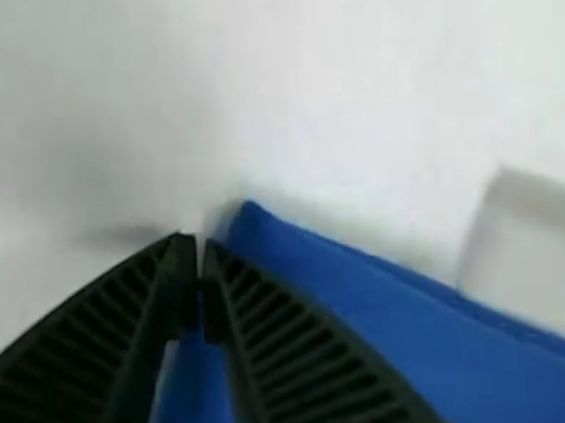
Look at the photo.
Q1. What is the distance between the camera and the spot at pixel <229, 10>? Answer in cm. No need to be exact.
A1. That's 12 centimeters.

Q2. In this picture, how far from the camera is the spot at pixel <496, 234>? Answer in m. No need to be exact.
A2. 0.14 meters or so.

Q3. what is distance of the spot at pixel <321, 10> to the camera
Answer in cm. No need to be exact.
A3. The spot at pixel <321, 10> sits about 12 centimeters away.

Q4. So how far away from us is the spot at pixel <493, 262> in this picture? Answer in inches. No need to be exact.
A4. The depth is 6 inches.

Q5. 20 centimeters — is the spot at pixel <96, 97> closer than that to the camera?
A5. yes

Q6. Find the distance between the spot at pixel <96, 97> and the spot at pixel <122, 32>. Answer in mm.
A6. About 13 millimeters.

